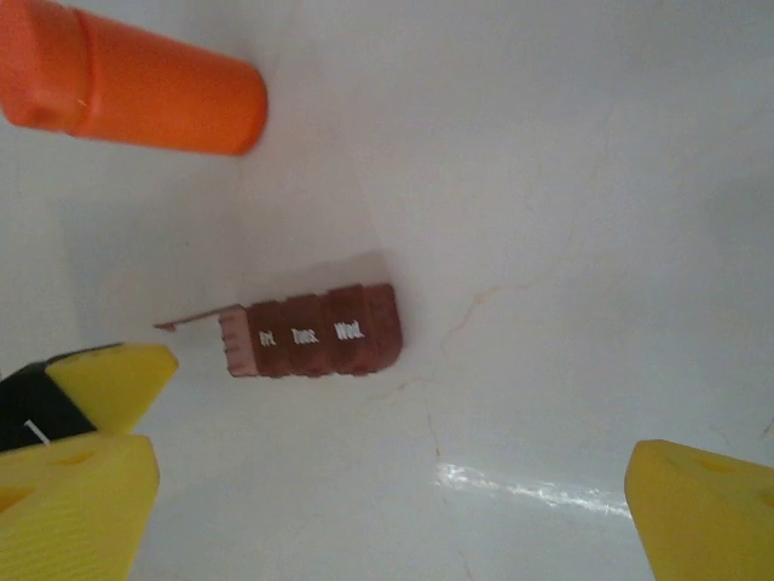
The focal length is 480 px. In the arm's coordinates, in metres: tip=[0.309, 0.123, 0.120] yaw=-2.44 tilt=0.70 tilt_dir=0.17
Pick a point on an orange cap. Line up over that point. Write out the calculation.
Orange cap: at (44, 59)
Spot straight below the gripper: (557, 348)
Gap right in the picture ~ -0.161 m
Gap up in the picture ~ 0.107 m
Picture right, in the arm's axes = (cos(yaw), sin(yaw)) = (cos(-2.44), sin(-2.44)) = (-0.764, -0.645)
Picture up, in the arm's axes = (-sin(yaw), cos(yaw)) = (0.645, -0.764)
Move = gap right * picture right + gap up * picture up = -0.161 * (-0.764, -0.645) + 0.107 * (0.645, -0.764) = (0.192, 0.022) m
Goal = tip + move = (0.309, 0.123) + (0.192, 0.022) = (0.501, 0.145) m
Distance to move = sqrt(0.192**2 + 0.022**2) = 0.193 m
Lined up to begin with (within 0.02 m)? 0.193 >= 0.02, so no
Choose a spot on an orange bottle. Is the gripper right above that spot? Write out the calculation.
Orange bottle: at (81, 73)
Spot straight below the gripper: (557, 348)
Gap right in the picture ~ -0.160 m
Gap up in the picture ~ 0.105 m
Picture right, in the arm's axes = (cos(yaw), sin(yaw)) = (cos(-2.44), sin(-2.44)) = (-0.764, -0.645)
Picture up, in the arm's axes = (-sin(yaw), cos(yaw)) = (0.645, -0.764)
Move = gap right * picture right + gap up * picture up = -0.160 * (-0.764, -0.645) + 0.105 * (0.645, -0.764) = (0.190, 0.023) m
Goal = tip + move = (0.309, 0.123) + (0.190, 0.023) = (0.499, 0.146) m
Distance to move = sqrt(0.190**2 + 0.023**2) = 0.191 m
Lined up (within 0.02 m)? 0.191 >= 0.02, so no
